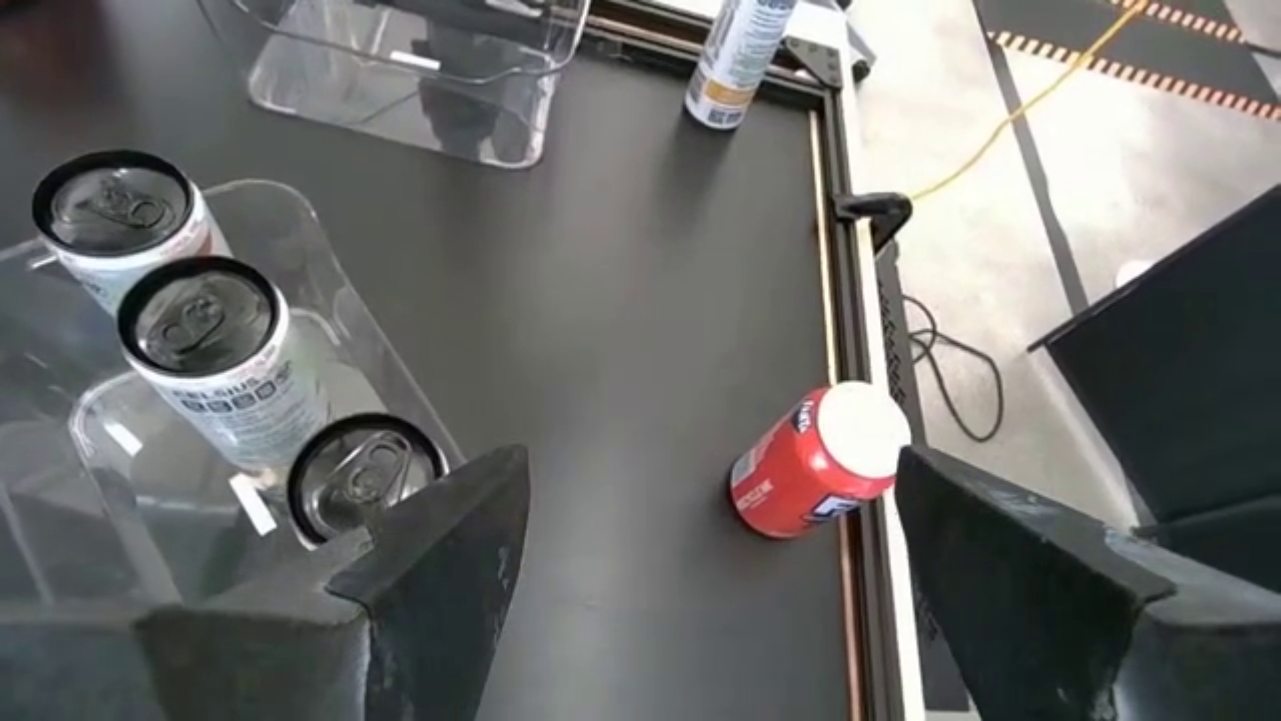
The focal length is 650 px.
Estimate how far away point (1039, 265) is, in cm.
195.6
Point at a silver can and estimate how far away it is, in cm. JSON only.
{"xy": [123, 217], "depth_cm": 25.7}
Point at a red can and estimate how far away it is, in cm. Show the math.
Pixel: (821, 467)
Edges: (781, 419), (859, 503)
Span in pixels = √((859 - 781)² + (503 - 419)²) = 115 px
Physical span ≈ 6.0 cm
Depth = focal length × physical span / span in pixels = 650 × 6.0 / 115 = 33.9 cm
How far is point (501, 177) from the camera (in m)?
0.515
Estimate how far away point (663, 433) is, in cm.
45.0
